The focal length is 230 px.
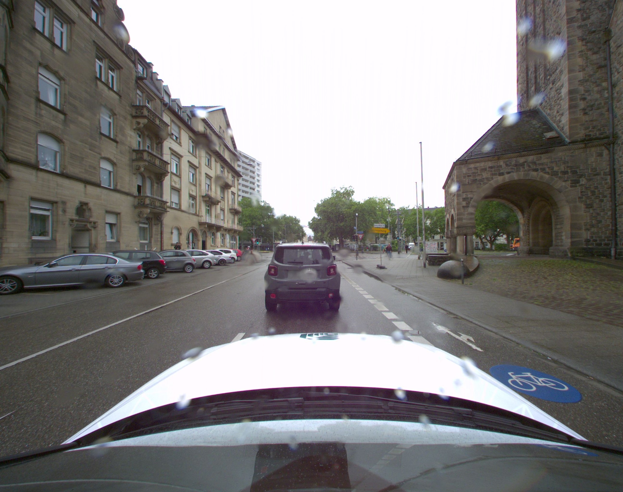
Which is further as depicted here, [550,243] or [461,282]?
[550,243]

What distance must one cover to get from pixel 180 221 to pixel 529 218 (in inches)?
1254

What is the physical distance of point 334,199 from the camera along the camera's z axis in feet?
240

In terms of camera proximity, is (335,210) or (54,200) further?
(335,210)

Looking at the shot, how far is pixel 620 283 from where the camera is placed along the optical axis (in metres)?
7.22

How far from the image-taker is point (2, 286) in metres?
7.99

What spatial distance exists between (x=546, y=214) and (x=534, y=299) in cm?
1511

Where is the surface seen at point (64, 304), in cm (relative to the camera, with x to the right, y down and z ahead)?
(-765, 180, 709)

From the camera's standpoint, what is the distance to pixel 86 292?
890 cm

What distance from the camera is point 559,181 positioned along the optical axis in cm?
1313

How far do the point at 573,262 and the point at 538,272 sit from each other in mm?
3985

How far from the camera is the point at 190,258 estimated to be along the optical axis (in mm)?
15833

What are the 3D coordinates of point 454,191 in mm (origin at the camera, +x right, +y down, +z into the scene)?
(9422, -3565, 15850)

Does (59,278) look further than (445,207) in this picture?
No

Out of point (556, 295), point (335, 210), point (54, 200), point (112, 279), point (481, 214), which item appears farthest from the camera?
point (335, 210)

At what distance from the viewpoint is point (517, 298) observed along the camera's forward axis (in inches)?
256

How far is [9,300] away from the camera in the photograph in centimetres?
737

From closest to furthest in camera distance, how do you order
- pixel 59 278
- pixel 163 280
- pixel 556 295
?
pixel 556 295 → pixel 59 278 → pixel 163 280

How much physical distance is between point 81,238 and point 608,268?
28274 millimetres

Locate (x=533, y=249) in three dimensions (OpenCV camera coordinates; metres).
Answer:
(16.13, 0.39, 17.28)

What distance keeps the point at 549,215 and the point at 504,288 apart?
14068mm

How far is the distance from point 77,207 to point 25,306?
1083cm

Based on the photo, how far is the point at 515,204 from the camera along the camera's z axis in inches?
736
